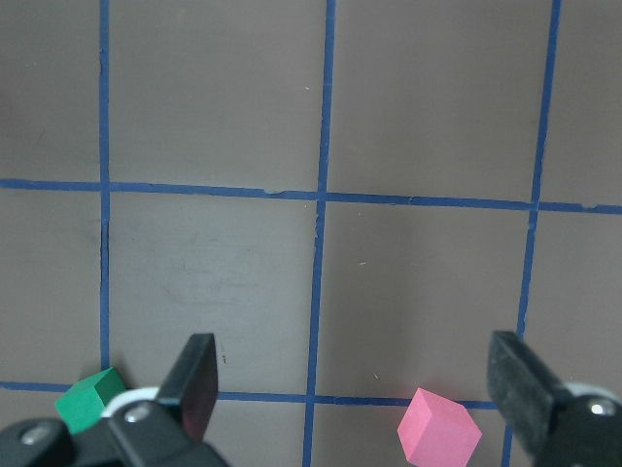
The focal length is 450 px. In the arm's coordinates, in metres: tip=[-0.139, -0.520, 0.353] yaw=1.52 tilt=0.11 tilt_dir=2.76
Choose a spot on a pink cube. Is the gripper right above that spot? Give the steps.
Pink cube: pixel (439, 433)
Going straight down, the gripper lands at: (324, 236)
Error right in the picture ≈ 0.116 m
Error up in the picture ≈ -0.202 m
Picture right, in the arm's axes = (cos(yaw), sin(yaw)) = (cos(1.52), sin(1.52)) = (0.051, 0.999)
Picture up, in the arm's axes = (-sin(yaw), cos(yaw)) = (-0.999, 0.051)
Move = error right × picture right + error up × picture up = 0.116 × (0.051, 0.999) + (-0.202) × (-0.999, 0.051) = (0.208, 0.106) m
Target = tip + move = (-0.139, -0.520) + (0.208, 0.106) = (0.069, -0.414) m
Distance to move = √(0.208² + 0.106²) = 0.233 m
Lined up (within 0.02 m)? 0.233 ≥ 0.02, so no
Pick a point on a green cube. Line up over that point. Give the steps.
Green cube: pixel (81, 406)
Going straight down, the gripper lands at: (324, 236)
Error right in the picture ≈ -0.256 m
Error up in the picture ≈ -0.169 m
Picture right, in the arm's axes = (cos(yaw), sin(yaw)) = (cos(1.52), sin(1.52)) = (0.051, 0.999)
Picture up, in the arm's axes = (-sin(yaw), cos(yaw)) = (-0.999, 0.051)
Move = error right × picture right + error up × picture up = -0.256 × (0.051, 0.999) + (-0.169) × (-0.999, 0.051) = (0.156, -0.264) m
Target = tip + move = (-0.139, -0.520) + (0.156, -0.264) = (0.017, -0.784) m
Distance to move = √(0.156² + (-0.264)²) = 0.307 m
Already lined up (within 0.02 m)? 0.307 ≥ 0.02, so no
